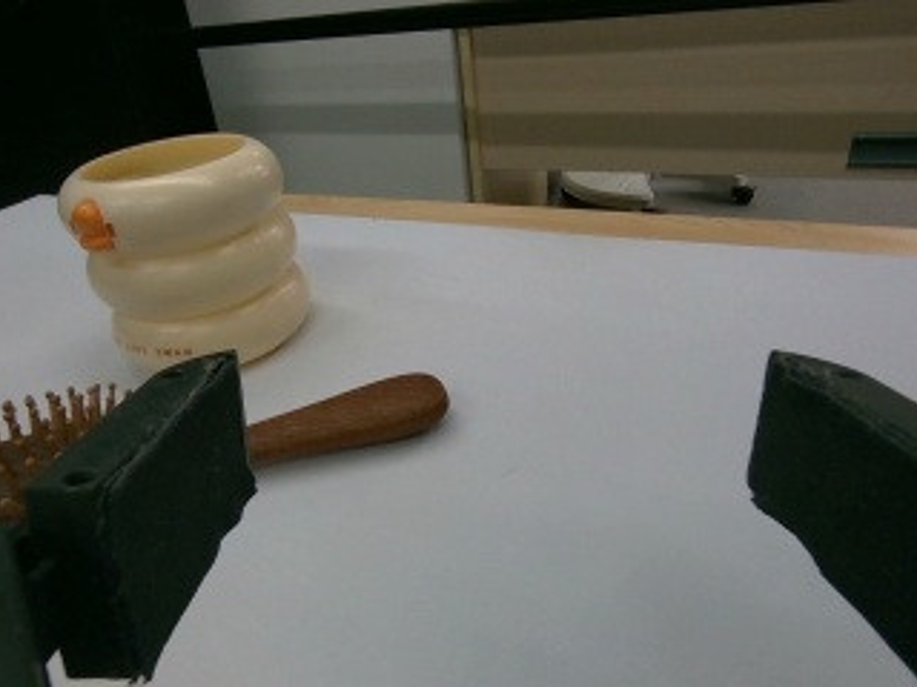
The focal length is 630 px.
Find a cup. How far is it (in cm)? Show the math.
Location: (193, 250)
Opposite edges: (89, 279), (292, 231)
Size in pixels = √((292 − 89)² + (279 − 231)²) = 209 px
Actual size ≈ 9.6 cm
Depth = focal length × actual size / size in pixels = 630 × 9.6 / 209 = 28.9 cm
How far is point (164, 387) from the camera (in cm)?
8.5
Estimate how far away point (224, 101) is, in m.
1.733
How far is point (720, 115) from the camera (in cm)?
128.0
